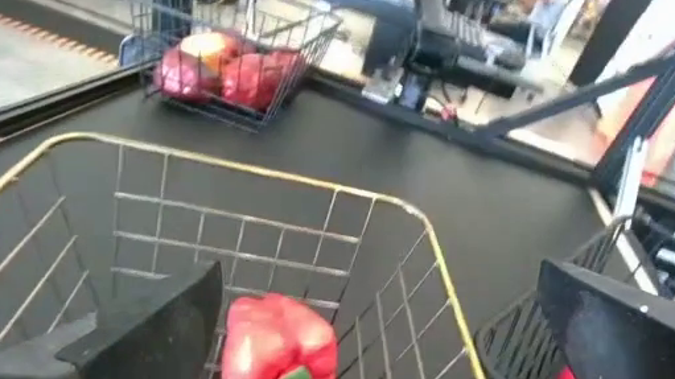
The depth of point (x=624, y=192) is 67.6 cm.
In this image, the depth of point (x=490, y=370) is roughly 18.1 cm.
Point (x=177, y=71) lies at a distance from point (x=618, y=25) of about 445.4 cm.
